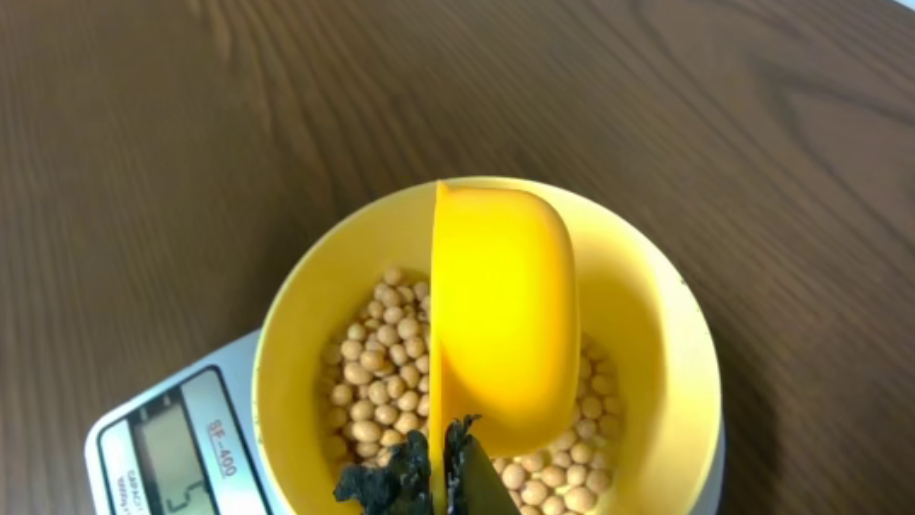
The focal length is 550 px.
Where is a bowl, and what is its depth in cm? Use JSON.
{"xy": [641, 318], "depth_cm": 15.9}
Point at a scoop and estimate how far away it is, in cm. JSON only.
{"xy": [505, 302], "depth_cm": 10.3}
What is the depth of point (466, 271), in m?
0.103
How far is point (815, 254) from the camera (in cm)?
24.2
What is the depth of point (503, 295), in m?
0.103
